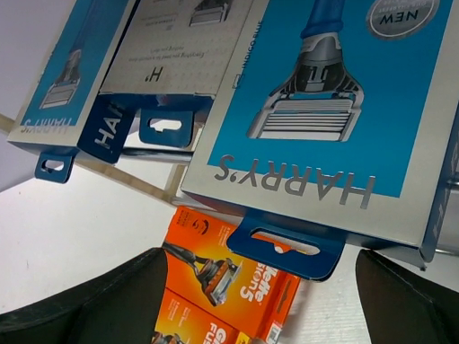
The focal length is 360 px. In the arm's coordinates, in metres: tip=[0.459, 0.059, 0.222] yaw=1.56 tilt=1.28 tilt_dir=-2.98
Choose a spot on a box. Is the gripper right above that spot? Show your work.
Box: at (331, 145)
Going straight down, the gripper lands at: (254, 250)
Error right in the picture ≈ 0.039 m
Error up in the picture ≈ 0.036 m
Picture right, in the arm's axes = (cos(yaw), sin(yaw)) = (cos(1.56), sin(1.56)) = (0.011, 1.000)
Picture up, in the arm's axes = (-sin(yaw), cos(yaw)) = (-1.000, 0.011)
Move = error right × picture right + error up × picture up = 0.039 × (0.011, 1.000) + 0.036 × (-1.000, 0.011) = (-0.036, 0.039) m
Target = tip + move = (0.459, 0.059) + (-0.036, 0.039) = (0.423, 0.098) m
Length of the move = √((-0.036)² + 0.039²) = 0.053 m
Lined up (within 0.02 m)? 0.053 ≥ 0.02, so no
